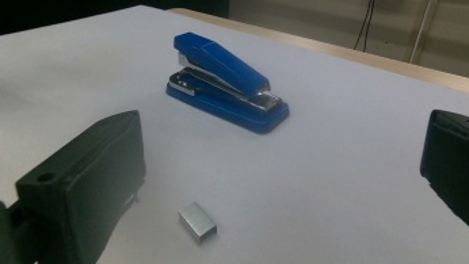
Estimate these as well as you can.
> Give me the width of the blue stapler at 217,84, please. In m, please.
0.059 metres
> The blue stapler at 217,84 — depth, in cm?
29.3 centimetres
